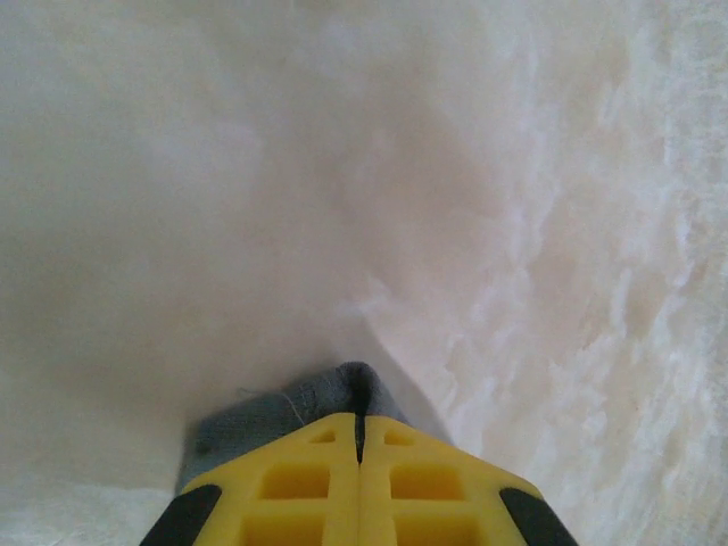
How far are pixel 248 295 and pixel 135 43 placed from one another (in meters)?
0.050

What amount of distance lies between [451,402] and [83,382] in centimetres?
10.2

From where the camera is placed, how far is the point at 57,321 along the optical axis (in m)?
0.077

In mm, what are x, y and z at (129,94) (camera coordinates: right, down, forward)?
(-39, -31, 75)

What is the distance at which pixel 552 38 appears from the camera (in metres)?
0.131

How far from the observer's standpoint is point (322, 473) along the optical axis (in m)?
0.071

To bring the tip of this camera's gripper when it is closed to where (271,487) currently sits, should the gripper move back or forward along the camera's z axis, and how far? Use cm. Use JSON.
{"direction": "back", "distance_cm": 2.3}

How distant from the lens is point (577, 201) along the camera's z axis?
15.6 cm

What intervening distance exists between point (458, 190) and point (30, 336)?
102mm

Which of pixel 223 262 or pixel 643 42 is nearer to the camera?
pixel 223 262

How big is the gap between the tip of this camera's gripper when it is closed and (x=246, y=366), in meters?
0.029

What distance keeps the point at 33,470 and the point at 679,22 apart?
242 millimetres

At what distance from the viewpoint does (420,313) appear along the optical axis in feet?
0.410

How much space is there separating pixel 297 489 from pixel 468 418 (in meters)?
0.089

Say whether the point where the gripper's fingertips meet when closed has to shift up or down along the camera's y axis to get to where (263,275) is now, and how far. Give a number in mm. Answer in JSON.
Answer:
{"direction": "up", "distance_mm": 34}

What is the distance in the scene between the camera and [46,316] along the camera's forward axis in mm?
75

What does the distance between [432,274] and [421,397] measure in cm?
3.7

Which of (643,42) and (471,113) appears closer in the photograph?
(471,113)

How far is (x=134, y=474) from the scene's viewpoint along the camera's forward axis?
0.294 feet

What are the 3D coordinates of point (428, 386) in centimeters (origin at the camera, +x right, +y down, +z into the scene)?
(2.1, 3.3, 13.3)

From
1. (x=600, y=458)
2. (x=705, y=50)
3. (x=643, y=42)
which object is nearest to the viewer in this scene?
(x=643, y=42)

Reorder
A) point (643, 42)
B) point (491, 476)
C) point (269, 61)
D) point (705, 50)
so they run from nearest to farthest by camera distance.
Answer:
point (491, 476) → point (269, 61) → point (643, 42) → point (705, 50)

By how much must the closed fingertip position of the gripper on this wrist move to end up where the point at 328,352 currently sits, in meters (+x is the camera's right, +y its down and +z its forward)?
(-0.008, -0.016, 0.016)

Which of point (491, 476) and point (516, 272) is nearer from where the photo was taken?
point (491, 476)

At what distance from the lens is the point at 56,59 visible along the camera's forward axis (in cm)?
6.9

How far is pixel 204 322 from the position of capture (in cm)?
9.1

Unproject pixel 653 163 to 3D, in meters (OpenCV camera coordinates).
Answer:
(0.122, -0.047, 0.182)
